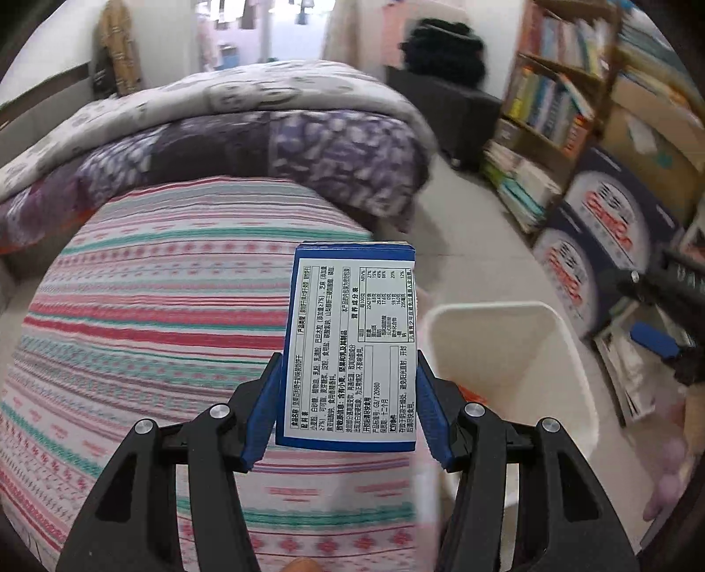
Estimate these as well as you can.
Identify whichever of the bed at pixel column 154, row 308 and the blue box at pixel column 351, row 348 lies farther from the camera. The bed.
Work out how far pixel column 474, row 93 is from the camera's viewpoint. 93.4 centimeters.
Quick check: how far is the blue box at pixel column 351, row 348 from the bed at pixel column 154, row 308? 26.4 centimeters.
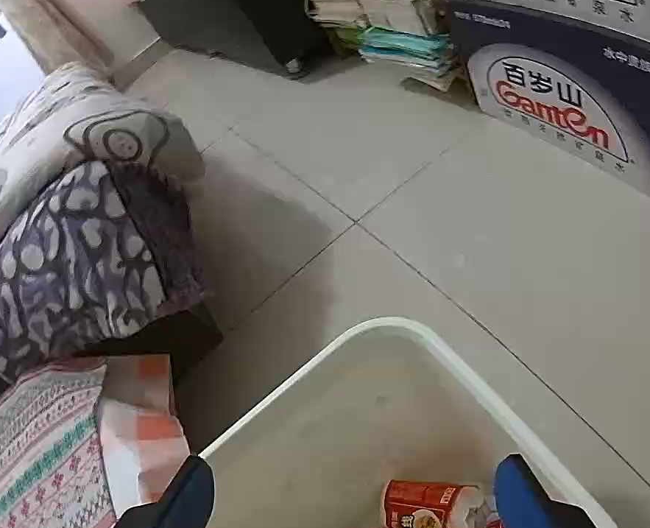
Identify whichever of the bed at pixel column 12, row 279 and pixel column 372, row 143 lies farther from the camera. Pixel column 372, row 143.
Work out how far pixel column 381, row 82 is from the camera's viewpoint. 97.3 centimeters.
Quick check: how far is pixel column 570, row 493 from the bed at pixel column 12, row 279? 57.7 centimeters.
